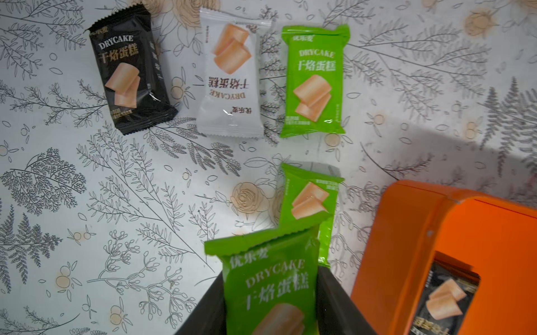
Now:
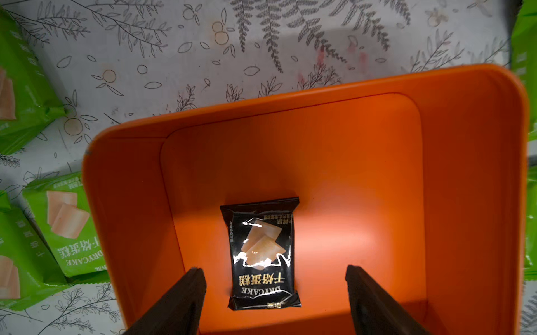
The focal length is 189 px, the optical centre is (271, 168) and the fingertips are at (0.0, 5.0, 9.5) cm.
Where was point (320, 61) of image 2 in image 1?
[530, 182]
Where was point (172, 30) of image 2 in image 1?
[439, 112]
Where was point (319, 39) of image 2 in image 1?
[536, 168]
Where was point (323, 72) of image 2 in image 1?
[529, 191]
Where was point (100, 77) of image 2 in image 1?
[372, 117]
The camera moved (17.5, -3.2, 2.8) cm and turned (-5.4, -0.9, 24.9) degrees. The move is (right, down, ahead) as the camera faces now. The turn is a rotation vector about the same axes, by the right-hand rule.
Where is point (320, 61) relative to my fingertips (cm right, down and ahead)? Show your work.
Match in image 1: (530, 182)
Lens distortion: small
Without the rotation = (530, 182) rotated by (5.4, 0.9, -24.9) degrees = (523, 49)
Parallax in x = 523 - 320 = 203 px
Pixels from centre = 523 - 271 = 252 px
Depth = (focal length * move right - pixels from centre * move ahead) / parallax = (189 * 17.5 - 252 * 2.8) / 203 = (3307.5 - 705.6) / 203 = 2601.9 / 203 = 12.8 cm
Right of the camera: about 3.3 cm
Down from the camera: about -6.8 cm
Offset = (right, down, depth) - fingertips = (3.3, -6.8, 12.8) - (0.0, 5.0, 9.5) = (3.3, -11.8, 3.3) cm
Would the fingertips close on that exact spot? no
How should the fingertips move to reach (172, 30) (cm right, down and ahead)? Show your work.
Match in image 1: (439, 112)
Lens distortion: small
Without the rotation = (439, 112) rotated by (5.4, 0.9, -24.9) degrees = (407, 20)
Parallax in x = 407 - 172 = 235 px
Pixels from centre = 407 - 271 = 136 px
Depth = (focal length * move right - pixels from centre * move ahead) / parallax = (189 * 17.5 - 136 * 2.8) / 235 = (3307.5 - 380.8) / 235 = 2926.7 / 235 = 12.5 cm
Right of the camera: about -6.6 cm
Down from the camera: about -8.6 cm
Offset = (right, down, depth) - fingertips = (-6.6, -8.6, 12.5) - (0.0, 5.0, 9.5) = (-6.6, -13.6, 3.0) cm
Would the fingertips close on that exact spot? no
